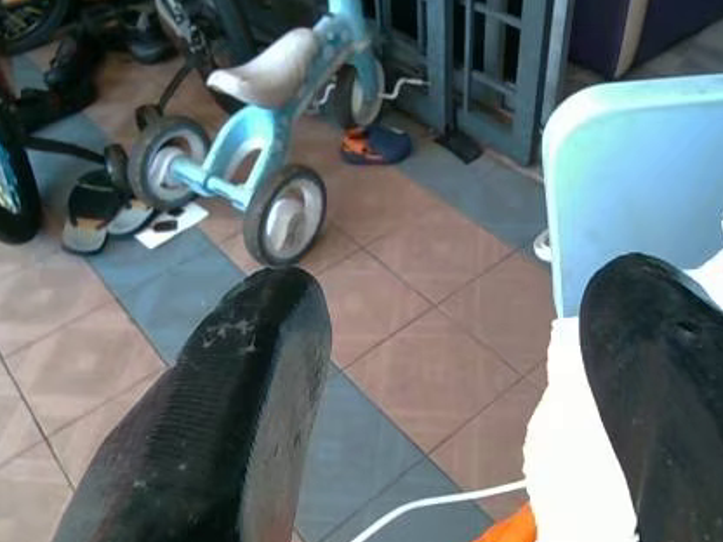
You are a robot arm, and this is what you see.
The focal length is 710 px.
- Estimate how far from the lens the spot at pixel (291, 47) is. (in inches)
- 47.5 inches.
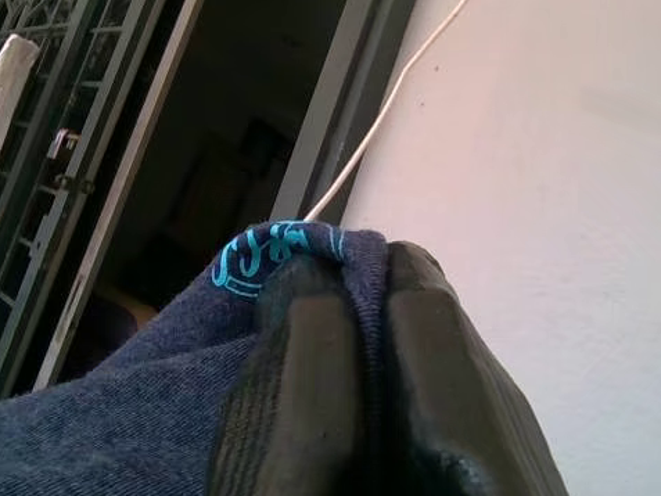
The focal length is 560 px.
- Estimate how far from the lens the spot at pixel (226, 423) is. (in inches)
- 2.4 inches.
